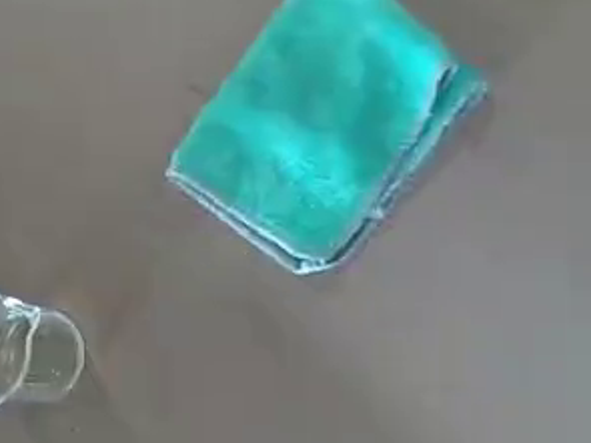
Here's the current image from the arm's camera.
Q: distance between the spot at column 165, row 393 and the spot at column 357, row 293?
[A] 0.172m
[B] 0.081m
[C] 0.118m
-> [C] 0.118m
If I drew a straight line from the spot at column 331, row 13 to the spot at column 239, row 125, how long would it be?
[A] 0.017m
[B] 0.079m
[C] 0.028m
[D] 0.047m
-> [B] 0.079m
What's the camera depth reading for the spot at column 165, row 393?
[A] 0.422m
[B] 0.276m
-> [A] 0.422m
